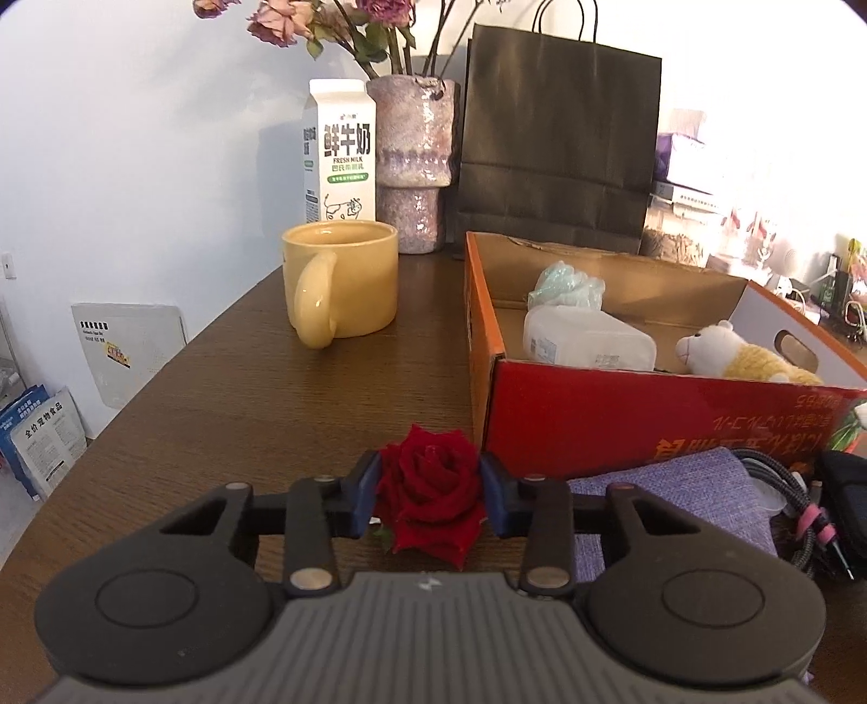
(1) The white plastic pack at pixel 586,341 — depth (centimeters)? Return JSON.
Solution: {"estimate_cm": 22}
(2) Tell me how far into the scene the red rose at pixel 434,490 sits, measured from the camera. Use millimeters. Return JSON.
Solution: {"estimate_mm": 136}
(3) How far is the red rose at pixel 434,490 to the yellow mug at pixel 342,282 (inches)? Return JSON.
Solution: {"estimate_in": 8}
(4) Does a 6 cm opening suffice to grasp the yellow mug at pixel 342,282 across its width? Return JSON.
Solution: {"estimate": false}
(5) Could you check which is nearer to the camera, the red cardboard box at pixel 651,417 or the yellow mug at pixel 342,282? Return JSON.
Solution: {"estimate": "red cardboard box"}
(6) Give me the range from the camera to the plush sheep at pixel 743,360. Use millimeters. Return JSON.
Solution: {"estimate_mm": 214}
